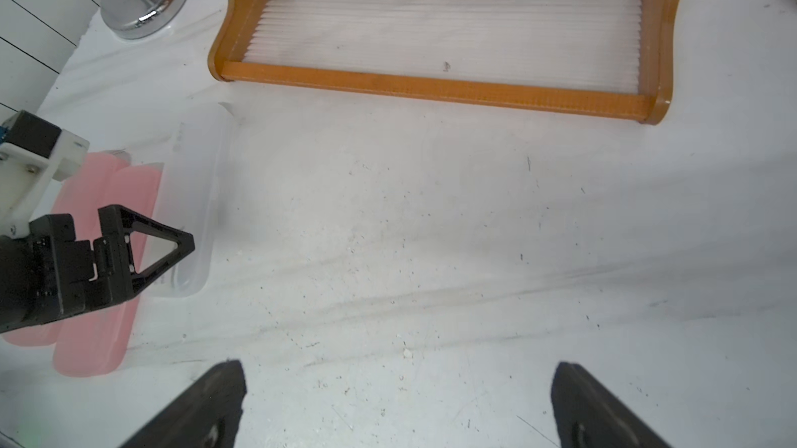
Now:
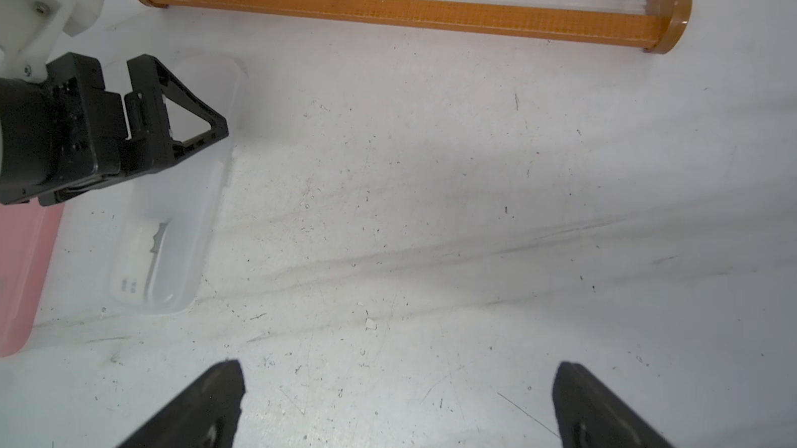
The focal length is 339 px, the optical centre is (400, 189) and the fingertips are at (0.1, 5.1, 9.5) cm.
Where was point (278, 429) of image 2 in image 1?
[331, 442]
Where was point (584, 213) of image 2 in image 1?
[589, 261]
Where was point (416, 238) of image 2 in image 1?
[445, 280]
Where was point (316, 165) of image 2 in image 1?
[359, 216]
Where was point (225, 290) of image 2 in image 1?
[285, 321]
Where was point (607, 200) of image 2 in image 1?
[609, 250]
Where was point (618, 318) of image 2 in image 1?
[620, 353]
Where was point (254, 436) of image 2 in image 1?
out of view
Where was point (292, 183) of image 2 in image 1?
[340, 231]
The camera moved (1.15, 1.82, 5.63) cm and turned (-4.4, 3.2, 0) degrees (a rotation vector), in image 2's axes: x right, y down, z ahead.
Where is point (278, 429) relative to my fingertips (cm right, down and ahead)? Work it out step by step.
Match in image 1: (331, 442)
Lens distortion: small
Without the rotation = (331, 442) rotated by (4.4, -3.2, 0) degrees = (315, 406)
Parallax in x = 315 - 278 = 37 px
Pixels from centre = 315 - 400 = -85 px
Depth = (focal length * move right - pixels from centre * move ahead) / parallax = (339 * 1.15 - (-85) * 5.63) / 37 = (389.85 - (-478.55)) / 37 = 868.4 / 37 = 23.5 cm
Right of the camera ~ -8.5 cm
Down from the camera ~ 15.6 cm
Offset = (right, down, depth) - fingertips = (-8.5, 15.6, 23.5) - (0.1, 5.1, 9.5) = (-8.6, 10.5, 14.0) cm
Between the fingers? no
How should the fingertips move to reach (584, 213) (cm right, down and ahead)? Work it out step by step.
Match in image 1: (589, 261)
Lens distortion: small
Without the rotation = (589, 261) rotated by (4.4, -3.2, 0) degrees = (563, 233)
Parallax in x = 563 - 584 = -21 px
Pixels from centre = 563 - 400 = 163 px
Depth = (focal length * move right - pixels from centre * move ahead) / parallax = (339 * 1.15 - 163 * 5.63) / (-21) = (389.85 - 917.69) / (-21) = -527.84 / (-21) = 25.1 cm
Right of the camera = (x - centre x) * depth / focal length = (584 - 400) * 25.1 / 339 = 13.6 cm
Down from the camera = (y - centre y) * depth / focal length = (213 - 189) * 25.1 / 339 = 1.8 cm
Offset = (right, down, depth) - fingertips = (13.6, 1.8, 25.1) - (0.1, 5.1, 9.5) = (13.5, -3.3, 15.6) cm
Between the fingers? no
